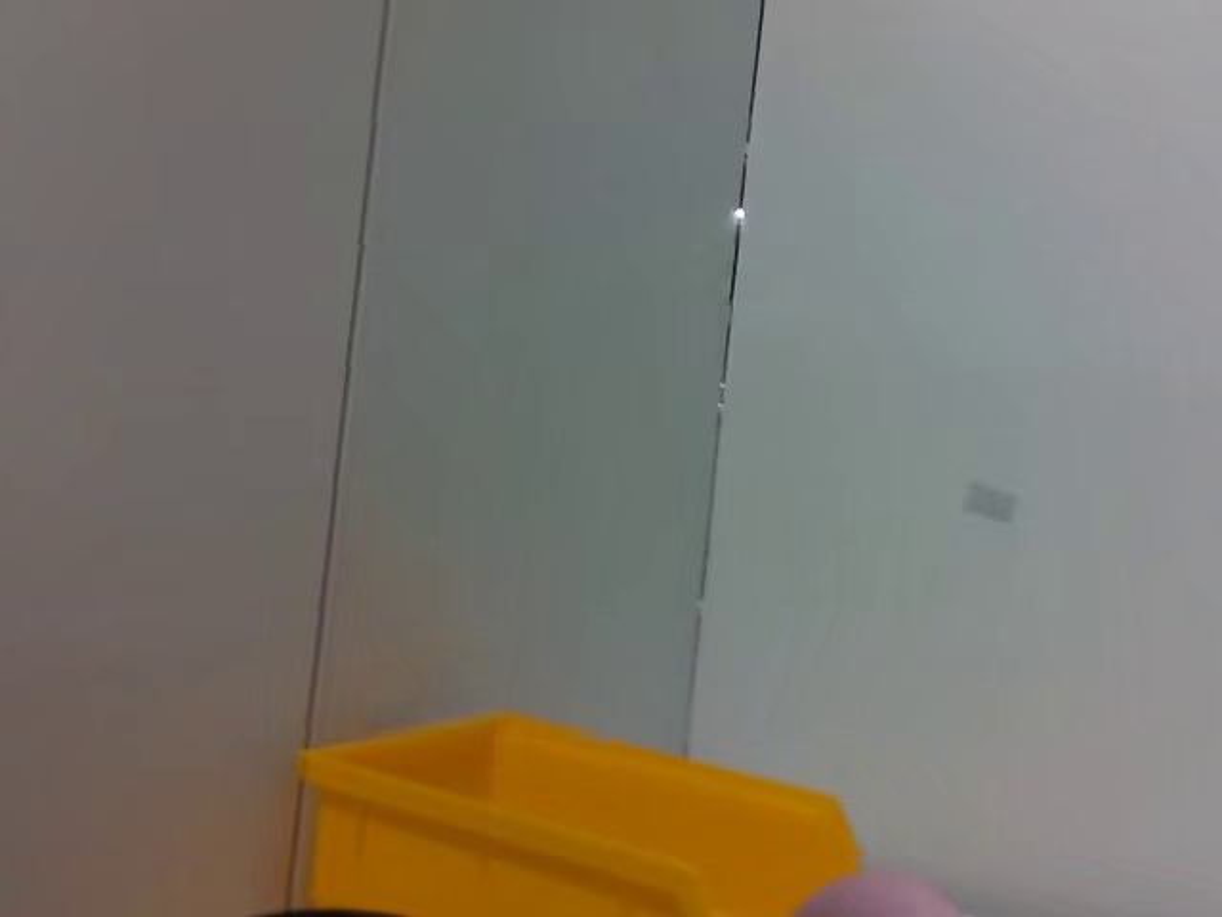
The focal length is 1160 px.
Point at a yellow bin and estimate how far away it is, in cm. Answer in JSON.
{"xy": [489, 816], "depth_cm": 43.2}
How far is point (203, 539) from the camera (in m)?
0.457
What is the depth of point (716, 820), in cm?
52.1
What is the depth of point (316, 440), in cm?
50.5
